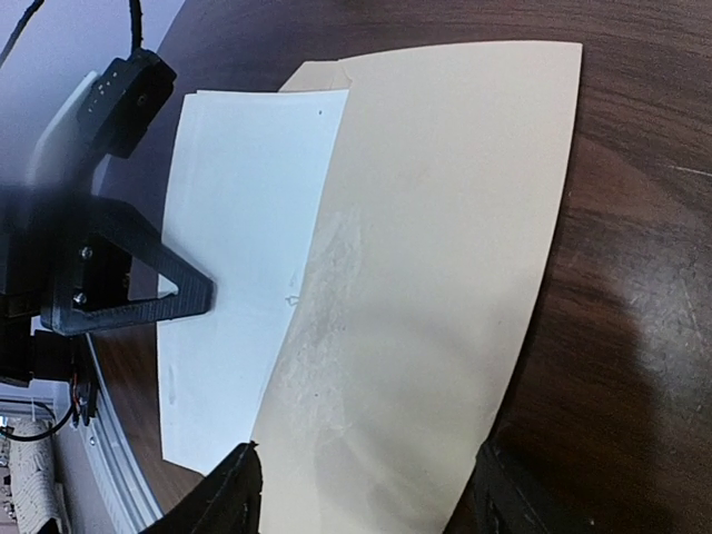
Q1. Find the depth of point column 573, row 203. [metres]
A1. 0.093 metres from the camera.

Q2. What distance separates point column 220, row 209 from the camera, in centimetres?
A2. Roughly 16.0 centimetres.

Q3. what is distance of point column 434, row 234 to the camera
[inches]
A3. About 4.6 inches.

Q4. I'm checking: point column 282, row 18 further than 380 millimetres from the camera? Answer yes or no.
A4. No

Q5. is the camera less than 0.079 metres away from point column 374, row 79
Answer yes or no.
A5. No

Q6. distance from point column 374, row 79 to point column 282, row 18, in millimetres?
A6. I'd say 127 millimetres.

